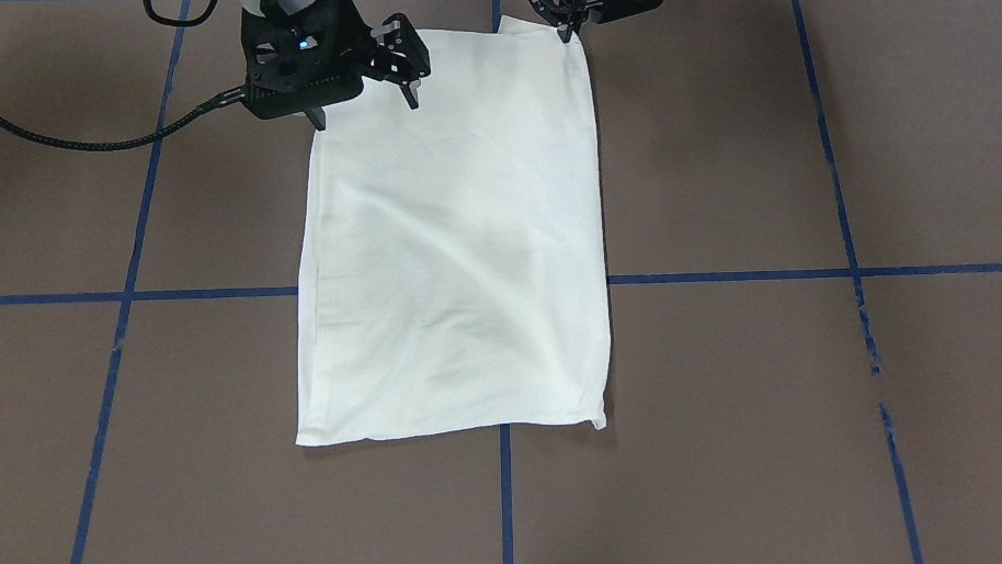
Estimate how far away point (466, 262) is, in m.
0.826
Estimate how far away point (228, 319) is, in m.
0.807
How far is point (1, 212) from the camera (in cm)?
84.5
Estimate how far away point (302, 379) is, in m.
0.778
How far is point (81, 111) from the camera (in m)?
0.897
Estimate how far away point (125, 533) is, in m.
0.720
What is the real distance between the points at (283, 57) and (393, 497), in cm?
44.4
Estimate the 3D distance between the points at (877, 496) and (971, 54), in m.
0.587
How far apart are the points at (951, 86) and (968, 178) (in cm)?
13.0
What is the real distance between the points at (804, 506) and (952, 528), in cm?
14.6
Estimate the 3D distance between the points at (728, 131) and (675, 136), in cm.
6.6
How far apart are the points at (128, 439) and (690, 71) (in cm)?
74.6
